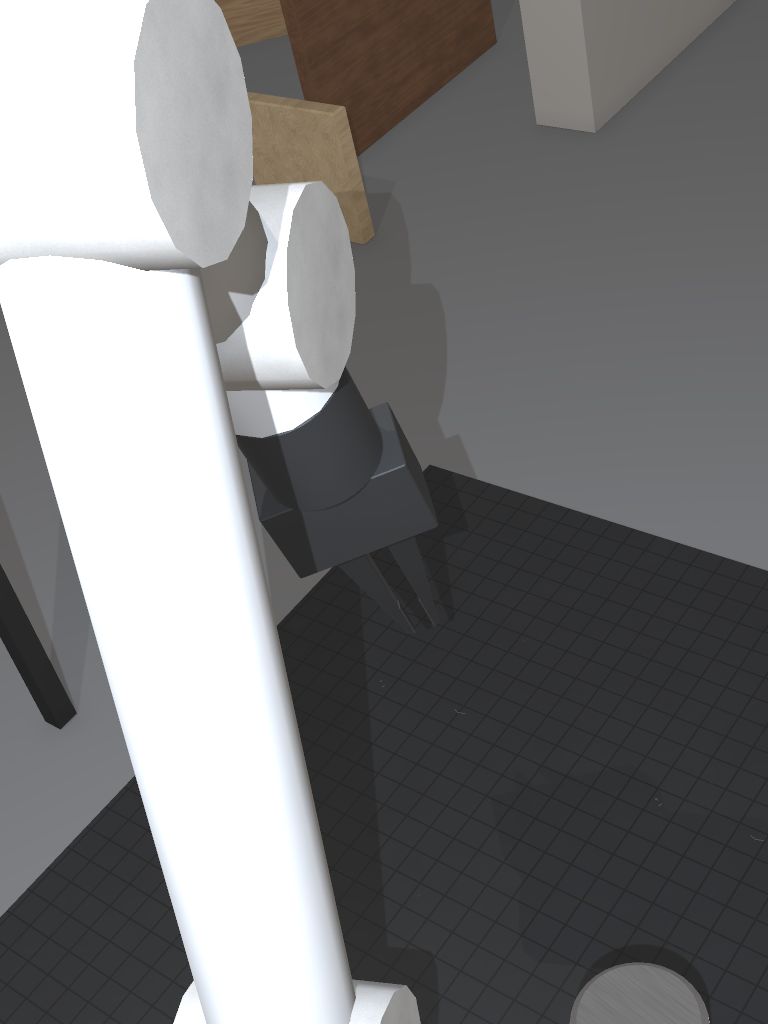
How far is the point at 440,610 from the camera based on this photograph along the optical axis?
3.910 ft

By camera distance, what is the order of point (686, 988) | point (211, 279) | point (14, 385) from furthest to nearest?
point (14, 385)
point (686, 988)
point (211, 279)

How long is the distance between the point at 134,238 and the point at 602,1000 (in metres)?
0.51

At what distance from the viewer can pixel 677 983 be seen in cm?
78.6

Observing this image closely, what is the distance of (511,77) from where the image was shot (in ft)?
11.25

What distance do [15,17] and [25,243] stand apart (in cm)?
7.2

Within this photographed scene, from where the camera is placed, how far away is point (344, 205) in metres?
2.94

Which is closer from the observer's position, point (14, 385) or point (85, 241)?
point (85, 241)

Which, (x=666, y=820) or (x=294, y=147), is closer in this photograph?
(x=666, y=820)

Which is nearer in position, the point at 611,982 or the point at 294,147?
the point at 611,982

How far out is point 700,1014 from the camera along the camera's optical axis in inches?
30.32

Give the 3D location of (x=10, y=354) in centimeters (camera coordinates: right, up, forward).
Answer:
(-75.5, 31.9, 294.0)

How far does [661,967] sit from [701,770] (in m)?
0.24

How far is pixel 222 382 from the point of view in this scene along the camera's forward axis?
555 mm

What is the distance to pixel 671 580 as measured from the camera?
1.17 m

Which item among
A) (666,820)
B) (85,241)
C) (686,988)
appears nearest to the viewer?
(85,241)

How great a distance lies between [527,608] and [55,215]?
75.5 cm

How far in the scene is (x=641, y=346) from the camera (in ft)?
8.32

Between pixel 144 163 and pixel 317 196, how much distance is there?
226 millimetres

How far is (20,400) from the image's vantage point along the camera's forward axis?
2.80m

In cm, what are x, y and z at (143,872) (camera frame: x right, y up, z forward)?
(-17.4, -26.1, 105.2)

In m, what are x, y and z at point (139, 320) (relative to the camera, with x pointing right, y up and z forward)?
(-0.086, 0.067, 0.509)

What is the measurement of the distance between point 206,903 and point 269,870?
3.3 cm
